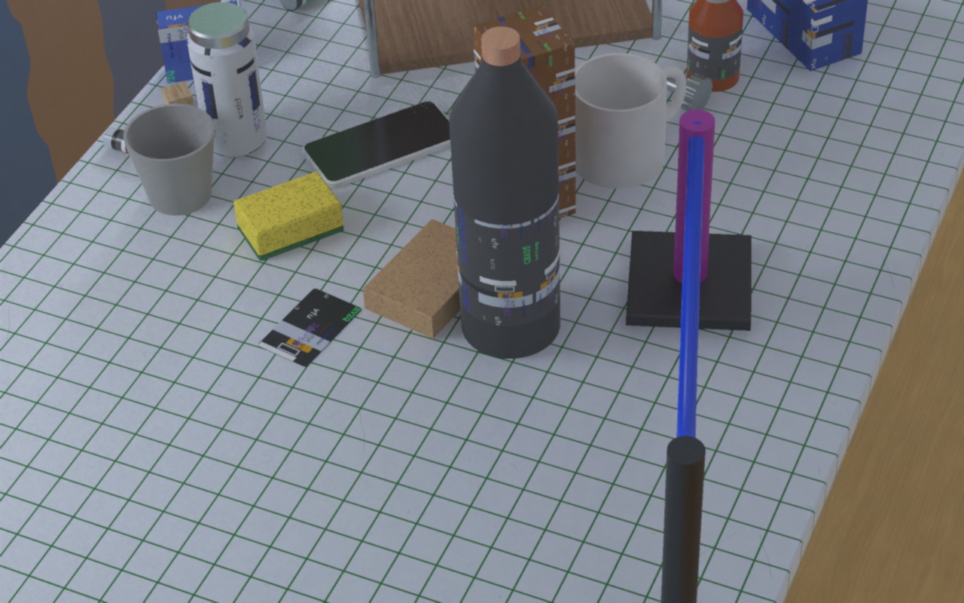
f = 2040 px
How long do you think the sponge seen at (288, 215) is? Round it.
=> Roughly 9 cm at its longest.
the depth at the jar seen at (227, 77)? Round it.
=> 192 cm.
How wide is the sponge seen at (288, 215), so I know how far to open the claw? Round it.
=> Something like 6 cm.
